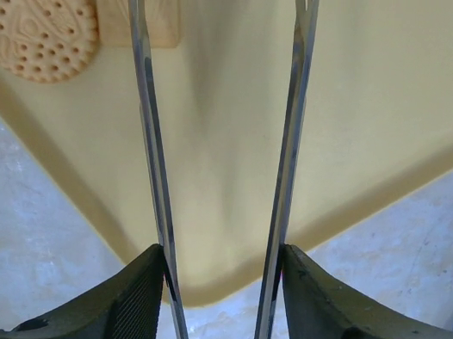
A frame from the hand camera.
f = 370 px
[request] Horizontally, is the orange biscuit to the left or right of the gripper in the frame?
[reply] left
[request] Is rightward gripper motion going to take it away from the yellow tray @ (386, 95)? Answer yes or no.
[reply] no
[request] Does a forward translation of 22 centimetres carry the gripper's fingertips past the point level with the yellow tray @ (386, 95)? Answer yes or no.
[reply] yes
